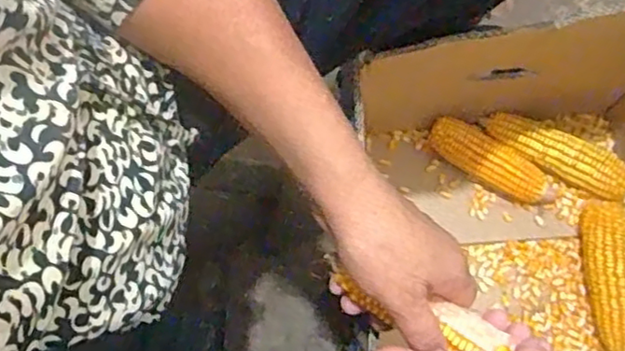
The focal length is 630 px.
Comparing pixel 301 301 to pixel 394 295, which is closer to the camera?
pixel 394 295

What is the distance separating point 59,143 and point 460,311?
0.845ft

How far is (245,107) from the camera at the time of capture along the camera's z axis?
12.99 inches

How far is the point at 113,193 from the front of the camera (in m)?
0.309

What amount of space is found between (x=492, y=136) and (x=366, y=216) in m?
0.400

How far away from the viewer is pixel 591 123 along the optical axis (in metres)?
0.716

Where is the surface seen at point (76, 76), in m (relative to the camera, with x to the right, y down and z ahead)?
(-0.105, -0.044, 0.280)

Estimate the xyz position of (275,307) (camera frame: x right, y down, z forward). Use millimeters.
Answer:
(-42, 151, 722)

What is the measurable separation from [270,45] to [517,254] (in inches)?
18.48

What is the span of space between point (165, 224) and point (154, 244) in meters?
0.013

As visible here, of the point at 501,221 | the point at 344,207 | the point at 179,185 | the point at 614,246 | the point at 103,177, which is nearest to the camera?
the point at 103,177

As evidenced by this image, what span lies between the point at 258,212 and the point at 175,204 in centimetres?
37.3

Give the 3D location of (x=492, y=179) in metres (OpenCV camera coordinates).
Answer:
(0.196, 0.005, 0.690)

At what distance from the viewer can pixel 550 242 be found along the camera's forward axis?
0.686 meters

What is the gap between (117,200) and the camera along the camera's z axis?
1.019 feet

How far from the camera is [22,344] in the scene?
24.7 centimetres

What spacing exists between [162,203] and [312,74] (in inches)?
4.17

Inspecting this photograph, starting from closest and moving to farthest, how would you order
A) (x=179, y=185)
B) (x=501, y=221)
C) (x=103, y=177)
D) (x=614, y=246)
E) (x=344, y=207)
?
(x=103, y=177), (x=344, y=207), (x=179, y=185), (x=614, y=246), (x=501, y=221)

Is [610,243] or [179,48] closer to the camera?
[179,48]

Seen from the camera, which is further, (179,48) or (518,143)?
(518,143)

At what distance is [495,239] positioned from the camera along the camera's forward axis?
0.698m

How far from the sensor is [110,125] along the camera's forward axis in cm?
31.2

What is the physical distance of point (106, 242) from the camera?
0.302 metres
